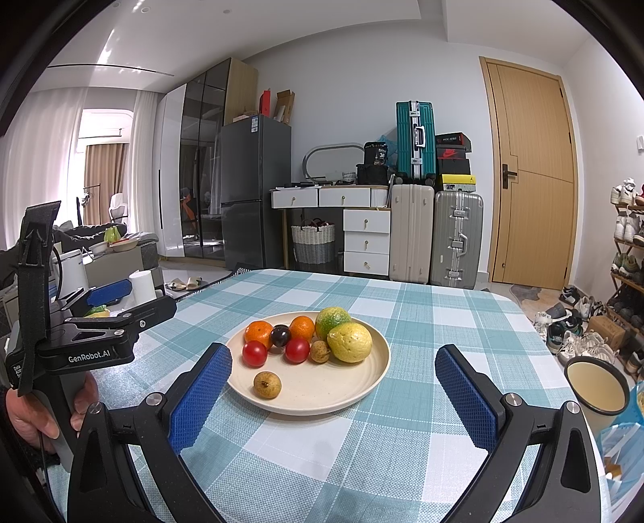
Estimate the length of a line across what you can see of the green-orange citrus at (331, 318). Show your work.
Physical size ≈ 4.4 cm
Opposite edges: (315, 332), (344, 309)
Size in pixels = √((344 − 315)² + (332 − 309)²) = 37 px
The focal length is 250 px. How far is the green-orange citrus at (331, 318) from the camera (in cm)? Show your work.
Depth = focal length × physical size / size in pixels = 250 × 4.4 / 37 = 29.7 cm
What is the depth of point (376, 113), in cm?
168.3
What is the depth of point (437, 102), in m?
1.488
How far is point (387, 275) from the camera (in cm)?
169.6
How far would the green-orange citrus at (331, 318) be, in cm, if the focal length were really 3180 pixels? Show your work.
Depth = focal length × physical size / size in pixels = 3180 × 4.4 / 37 = 378.2 cm
